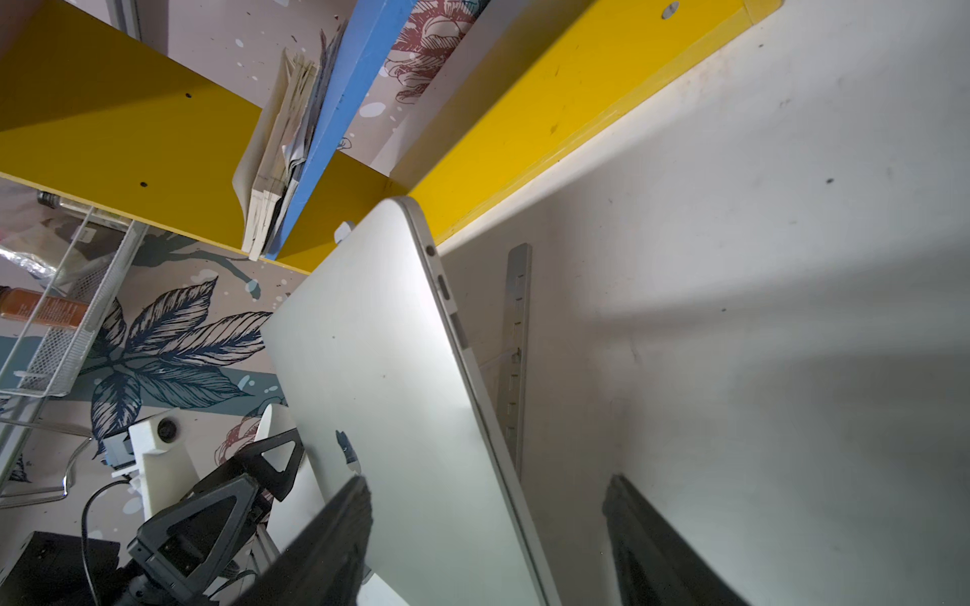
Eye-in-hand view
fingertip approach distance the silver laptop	6.4cm
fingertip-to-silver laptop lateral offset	5.1cm left
